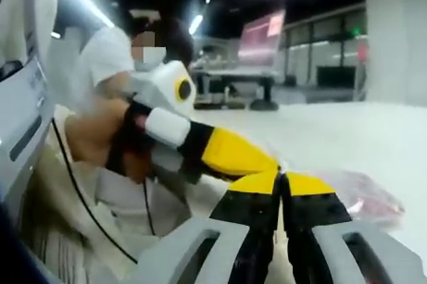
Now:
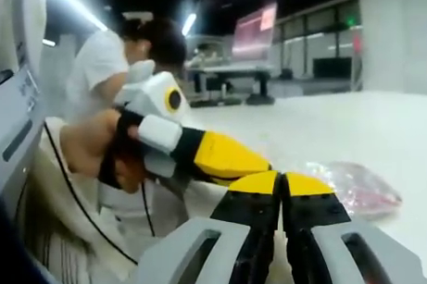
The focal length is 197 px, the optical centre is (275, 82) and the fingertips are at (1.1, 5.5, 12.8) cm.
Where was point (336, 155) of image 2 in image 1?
[338, 163]
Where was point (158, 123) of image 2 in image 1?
[166, 116]
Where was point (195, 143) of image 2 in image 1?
[204, 139]
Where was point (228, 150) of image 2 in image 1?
[235, 147]
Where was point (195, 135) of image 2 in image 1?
[204, 130]
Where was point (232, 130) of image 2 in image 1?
[239, 130]
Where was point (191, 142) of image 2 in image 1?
[199, 137]
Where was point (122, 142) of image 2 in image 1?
[129, 133]
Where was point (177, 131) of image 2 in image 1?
[185, 126]
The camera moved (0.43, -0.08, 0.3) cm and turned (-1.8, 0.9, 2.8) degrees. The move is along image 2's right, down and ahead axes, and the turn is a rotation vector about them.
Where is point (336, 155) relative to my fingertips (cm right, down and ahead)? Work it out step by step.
Same point in image 1: (338, 163)
Lens distortion: too large to triangulate
Depth by eye ≈ 25.5 cm
Right of the camera ≈ 8.7 cm
Down from the camera ≈ 10.4 cm
Offset = (right, down, depth) - fingertips = (8.7, 10.4, 25.5) - (1.1, 5.5, 12.8) = (7.6, 4.9, 12.7) cm
Between the fingers? no
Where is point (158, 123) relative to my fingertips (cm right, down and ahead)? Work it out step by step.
Same point in image 1: (166, 116)
Lens distortion: too large to triangulate
Depth by eye ≈ 13.3 cm
Right of the camera ≈ -9.2 cm
Down from the camera ≈ 3.2 cm
Offset = (right, down, depth) - fingertips = (-9.2, 3.2, 13.3) - (1.1, 5.5, 12.8) = (-10.3, -2.3, 0.5) cm
Between the fingers? no
